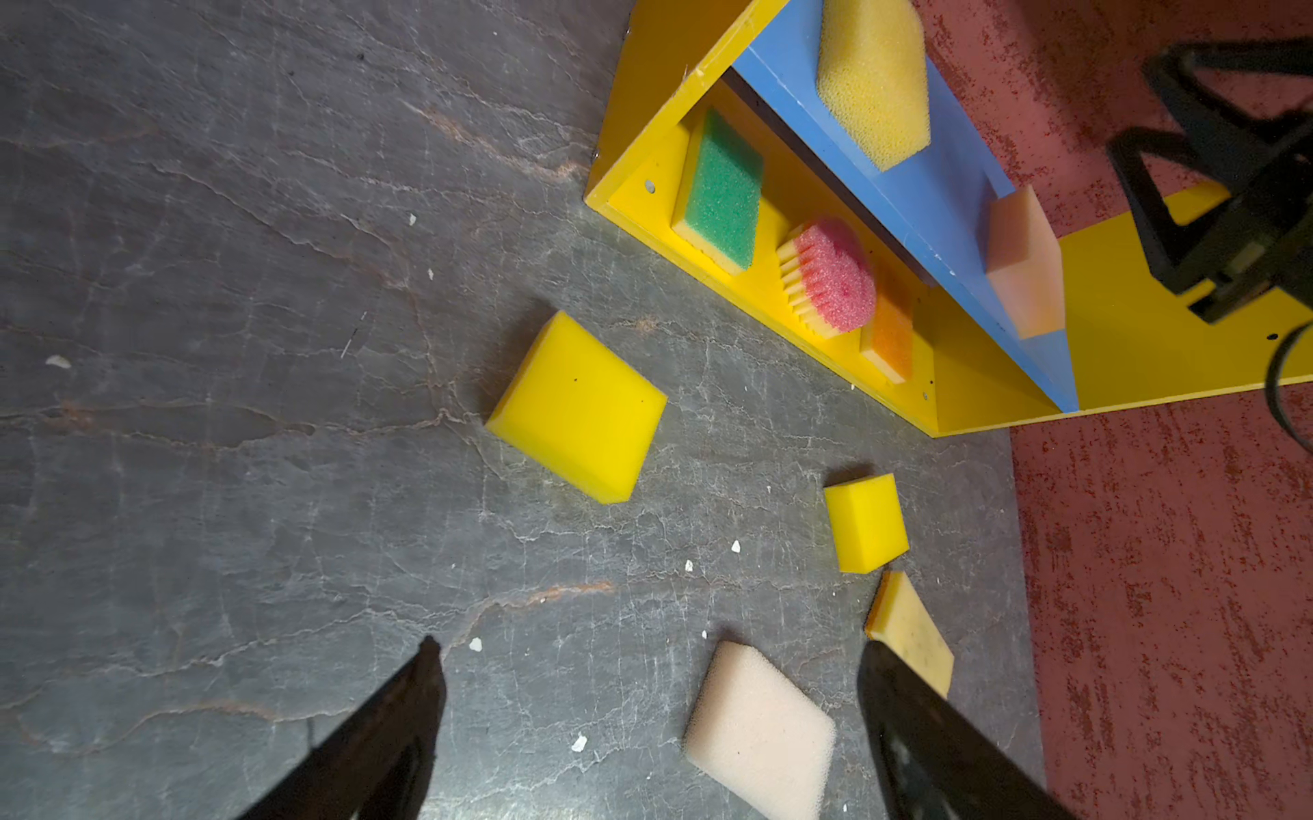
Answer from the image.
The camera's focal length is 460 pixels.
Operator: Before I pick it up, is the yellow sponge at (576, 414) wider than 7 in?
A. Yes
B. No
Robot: B
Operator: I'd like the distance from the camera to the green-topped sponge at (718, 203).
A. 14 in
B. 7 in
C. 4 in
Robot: A
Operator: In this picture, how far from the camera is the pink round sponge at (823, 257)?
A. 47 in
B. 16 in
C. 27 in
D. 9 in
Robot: B
